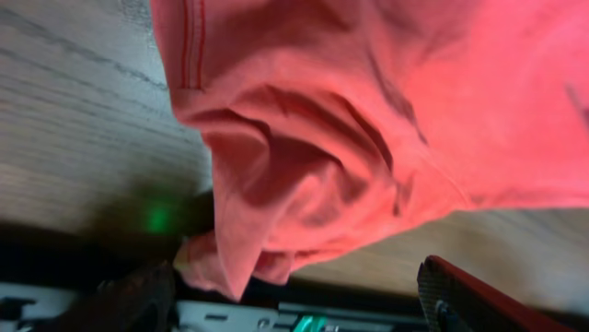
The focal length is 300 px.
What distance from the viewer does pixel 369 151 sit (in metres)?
0.161

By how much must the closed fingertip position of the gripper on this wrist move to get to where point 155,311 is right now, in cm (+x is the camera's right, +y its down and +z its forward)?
(-4.0, 0.8, -1.1)

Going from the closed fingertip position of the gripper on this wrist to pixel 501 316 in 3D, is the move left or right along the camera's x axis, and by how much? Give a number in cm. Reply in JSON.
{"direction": "right", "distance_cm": 4.3}

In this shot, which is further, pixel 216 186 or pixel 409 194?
pixel 409 194

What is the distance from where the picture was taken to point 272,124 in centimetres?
14.3

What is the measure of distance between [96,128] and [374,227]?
0.167 meters

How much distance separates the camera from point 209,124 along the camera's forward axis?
133 millimetres

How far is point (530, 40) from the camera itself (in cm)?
16.0

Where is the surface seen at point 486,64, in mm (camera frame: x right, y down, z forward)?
(105, -57, 164)

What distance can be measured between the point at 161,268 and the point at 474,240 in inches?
10.24

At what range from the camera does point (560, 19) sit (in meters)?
0.156

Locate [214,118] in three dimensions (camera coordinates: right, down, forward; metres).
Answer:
(-0.036, -0.021, 0.132)

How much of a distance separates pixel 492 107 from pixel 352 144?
0.099 m

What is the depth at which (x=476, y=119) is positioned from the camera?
184 millimetres

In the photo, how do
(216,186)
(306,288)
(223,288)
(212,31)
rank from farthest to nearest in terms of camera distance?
(306,288) > (223,288) > (216,186) > (212,31)

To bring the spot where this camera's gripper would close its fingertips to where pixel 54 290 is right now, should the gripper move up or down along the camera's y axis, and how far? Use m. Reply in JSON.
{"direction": "down", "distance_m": 0.036}

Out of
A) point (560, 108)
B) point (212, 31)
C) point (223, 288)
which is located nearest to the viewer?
point (212, 31)

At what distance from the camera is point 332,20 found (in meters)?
0.131

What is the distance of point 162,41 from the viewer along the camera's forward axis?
12.1 centimetres

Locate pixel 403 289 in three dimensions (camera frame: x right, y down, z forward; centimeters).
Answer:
(10.1, 11.6, 28.2)

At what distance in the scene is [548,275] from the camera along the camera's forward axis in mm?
317

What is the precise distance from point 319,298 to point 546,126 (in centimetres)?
20.7

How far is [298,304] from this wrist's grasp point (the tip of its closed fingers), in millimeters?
158

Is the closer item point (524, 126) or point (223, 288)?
point (223, 288)

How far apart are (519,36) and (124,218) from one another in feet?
0.811

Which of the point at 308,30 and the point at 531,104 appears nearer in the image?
the point at 308,30

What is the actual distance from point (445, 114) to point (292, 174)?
10.4 cm
